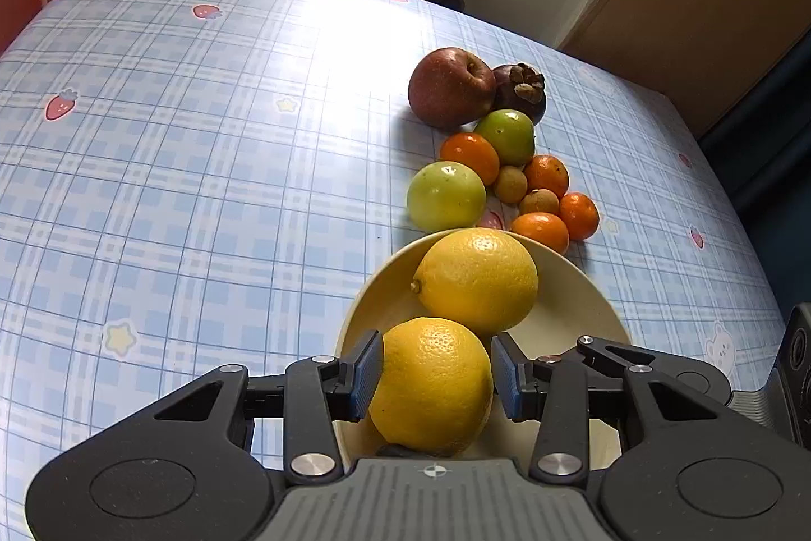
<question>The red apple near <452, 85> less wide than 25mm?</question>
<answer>no</answer>
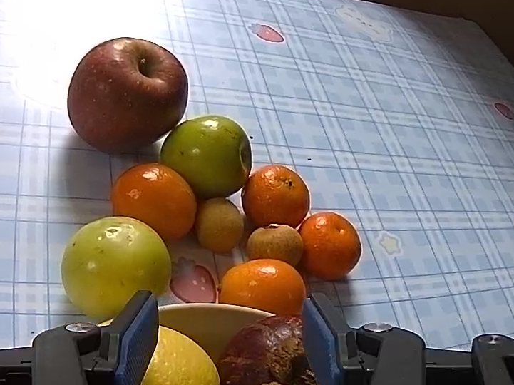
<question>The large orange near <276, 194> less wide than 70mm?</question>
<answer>yes</answer>
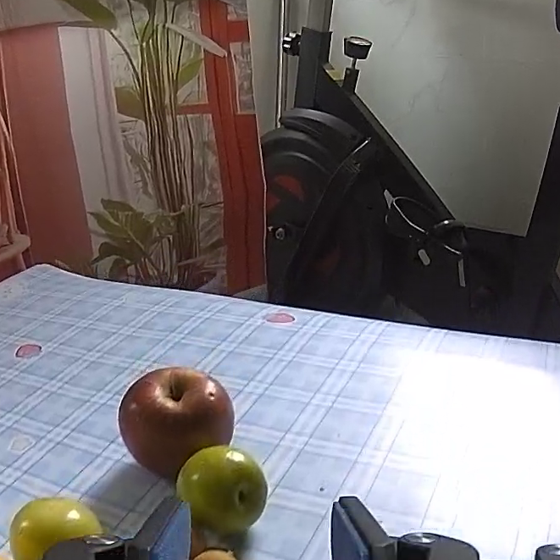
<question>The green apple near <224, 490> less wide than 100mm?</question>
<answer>yes</answer>
